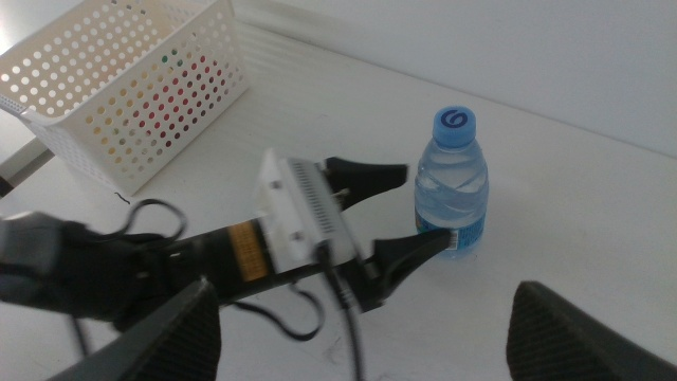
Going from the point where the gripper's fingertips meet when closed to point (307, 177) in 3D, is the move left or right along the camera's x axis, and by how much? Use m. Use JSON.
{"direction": "left", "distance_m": 0.024}

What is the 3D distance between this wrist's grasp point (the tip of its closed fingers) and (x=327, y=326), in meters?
0.34

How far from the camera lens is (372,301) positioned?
1.084 feet

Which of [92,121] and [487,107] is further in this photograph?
[487,107]

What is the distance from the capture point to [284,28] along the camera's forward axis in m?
0.75

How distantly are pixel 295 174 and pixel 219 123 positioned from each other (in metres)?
0.36

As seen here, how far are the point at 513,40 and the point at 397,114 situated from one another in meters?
0.16

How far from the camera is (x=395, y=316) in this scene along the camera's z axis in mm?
440

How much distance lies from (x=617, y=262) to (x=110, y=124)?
51.4 centimetres

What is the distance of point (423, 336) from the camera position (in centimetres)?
42.5

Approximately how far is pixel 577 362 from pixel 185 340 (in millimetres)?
75

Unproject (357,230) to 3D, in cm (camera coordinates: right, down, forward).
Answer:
(2.7, 4.0, 50.6)

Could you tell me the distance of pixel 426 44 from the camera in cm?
60.4

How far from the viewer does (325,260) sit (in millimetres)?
298

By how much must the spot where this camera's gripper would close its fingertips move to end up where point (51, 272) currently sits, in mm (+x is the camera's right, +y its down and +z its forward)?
(-157, 10, 138)

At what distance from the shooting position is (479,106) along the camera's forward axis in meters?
0.60

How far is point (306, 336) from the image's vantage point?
437 mm

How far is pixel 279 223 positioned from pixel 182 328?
22.0 centimetres

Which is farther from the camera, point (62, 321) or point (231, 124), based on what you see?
point (231, 124)

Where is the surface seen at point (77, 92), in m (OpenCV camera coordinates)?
(-0.334, -0.132, 0.631)

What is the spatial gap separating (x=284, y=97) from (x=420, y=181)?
31.4 cm

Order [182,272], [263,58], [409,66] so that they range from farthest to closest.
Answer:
[263,58]
[409,66]
[182,272]

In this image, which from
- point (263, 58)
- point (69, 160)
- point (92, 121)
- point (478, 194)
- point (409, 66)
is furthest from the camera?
point (263, 58)

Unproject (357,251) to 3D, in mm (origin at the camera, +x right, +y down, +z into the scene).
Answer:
(17, 39, 321)

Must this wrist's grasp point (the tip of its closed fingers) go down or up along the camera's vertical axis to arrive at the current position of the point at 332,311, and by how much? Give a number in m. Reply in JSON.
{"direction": "down", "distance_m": 0.080}

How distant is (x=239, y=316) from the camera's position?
1.509 feet

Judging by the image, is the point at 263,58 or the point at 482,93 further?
the point at 263,58
